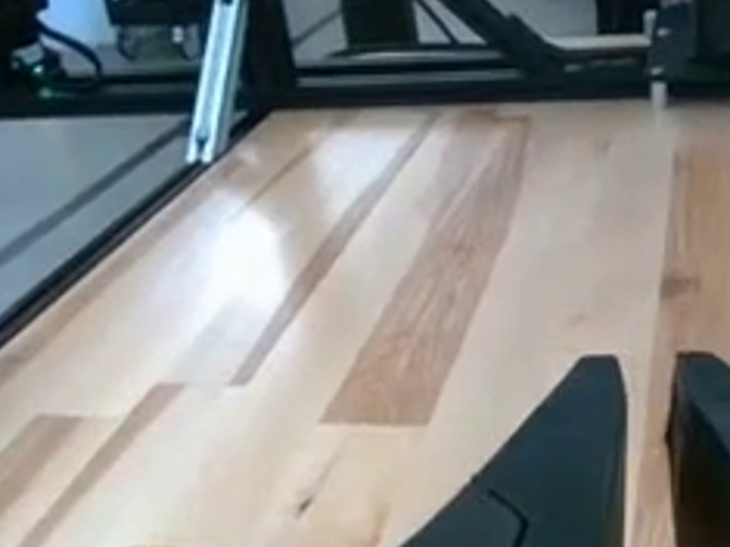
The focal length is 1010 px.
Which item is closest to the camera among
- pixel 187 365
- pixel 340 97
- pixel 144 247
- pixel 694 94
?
pixel 187 365

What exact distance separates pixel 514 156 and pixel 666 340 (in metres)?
0.254

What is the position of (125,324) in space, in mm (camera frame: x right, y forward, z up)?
(-117, 539, -25)

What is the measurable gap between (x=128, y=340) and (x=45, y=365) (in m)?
0.038

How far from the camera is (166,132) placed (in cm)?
82.4

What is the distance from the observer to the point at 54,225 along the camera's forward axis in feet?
2.235

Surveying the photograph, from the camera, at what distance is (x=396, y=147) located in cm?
71.1

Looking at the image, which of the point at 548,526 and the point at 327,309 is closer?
the point at 548,526

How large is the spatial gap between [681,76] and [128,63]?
50.0 cm

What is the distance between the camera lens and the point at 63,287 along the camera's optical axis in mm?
588

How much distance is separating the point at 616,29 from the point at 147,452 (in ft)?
2.814

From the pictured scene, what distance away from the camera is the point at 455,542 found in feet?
0.214

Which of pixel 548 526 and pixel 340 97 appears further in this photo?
pixel 340 97

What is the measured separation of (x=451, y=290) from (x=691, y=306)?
12.2 cm

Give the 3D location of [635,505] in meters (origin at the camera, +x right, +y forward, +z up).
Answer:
(0.096, 0.350, -0.083)

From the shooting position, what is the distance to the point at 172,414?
457mm

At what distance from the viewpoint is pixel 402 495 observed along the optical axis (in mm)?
379

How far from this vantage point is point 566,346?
448 mm

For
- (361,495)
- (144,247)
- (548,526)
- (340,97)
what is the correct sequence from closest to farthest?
1. (548,526)
2. (361,495)
3. (144,247)
4. (340,97)

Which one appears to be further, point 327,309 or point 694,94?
point 694,94

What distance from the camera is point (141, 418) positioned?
1.507 feet

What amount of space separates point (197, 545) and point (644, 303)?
22.7 centimetres

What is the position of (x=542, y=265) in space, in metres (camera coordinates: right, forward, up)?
(0.093, 0.518, 0.004)
